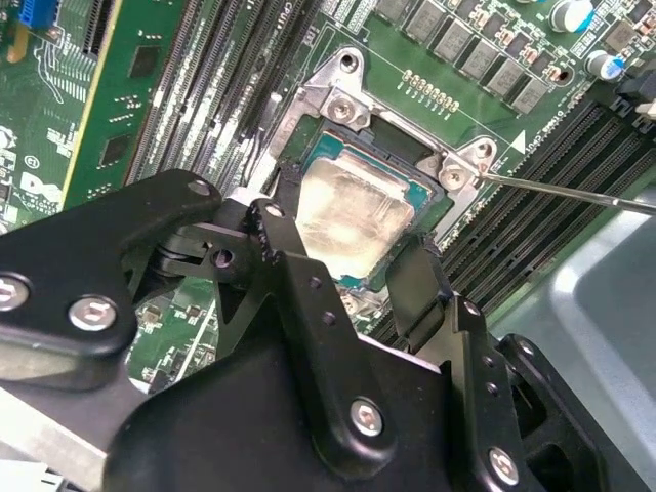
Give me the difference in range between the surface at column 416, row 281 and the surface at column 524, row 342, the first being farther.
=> 0.022 m
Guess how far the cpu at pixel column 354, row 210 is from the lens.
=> 0.146 m
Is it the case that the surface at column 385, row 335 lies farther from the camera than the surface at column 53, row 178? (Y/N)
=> Y
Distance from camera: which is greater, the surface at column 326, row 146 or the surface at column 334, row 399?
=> the surface at column 326, row 146
